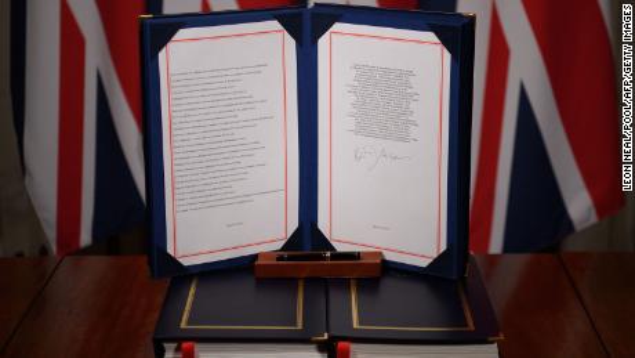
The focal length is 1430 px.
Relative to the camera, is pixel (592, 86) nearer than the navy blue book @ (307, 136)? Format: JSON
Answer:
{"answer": false}
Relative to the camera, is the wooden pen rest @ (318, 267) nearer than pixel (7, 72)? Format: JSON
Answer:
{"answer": true}
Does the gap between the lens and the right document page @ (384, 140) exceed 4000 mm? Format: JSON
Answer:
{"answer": false}
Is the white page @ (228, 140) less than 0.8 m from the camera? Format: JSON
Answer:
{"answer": false}
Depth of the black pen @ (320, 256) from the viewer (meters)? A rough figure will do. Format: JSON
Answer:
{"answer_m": 1.86}
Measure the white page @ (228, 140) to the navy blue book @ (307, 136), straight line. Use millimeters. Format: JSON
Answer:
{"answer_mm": 104}
